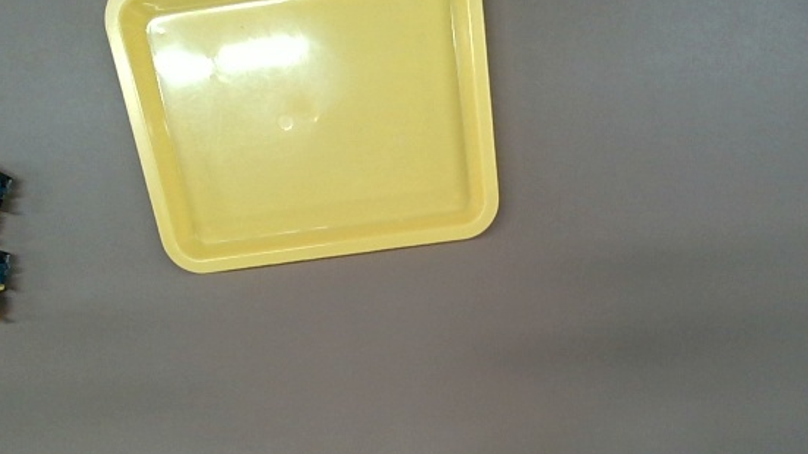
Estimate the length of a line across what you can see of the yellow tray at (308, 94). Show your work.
True size ≈ 33.0 cm
Edges: (134, 129), (487, 82)
Size in the image = √((487 - 134)² + (129 - 82)²) = 356 px
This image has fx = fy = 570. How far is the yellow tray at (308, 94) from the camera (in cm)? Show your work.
Depth = focal length · true size / size in the image = 570 · 33.0 / 356 = 52.8 cm
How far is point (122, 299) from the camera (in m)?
0.607
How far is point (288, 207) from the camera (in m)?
0.577
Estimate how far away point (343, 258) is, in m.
0.591
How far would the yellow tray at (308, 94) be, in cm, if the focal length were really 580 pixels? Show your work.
Depth = focal length · true size / size in the image = 580 · 33.0 / 356 = 53.8 cm
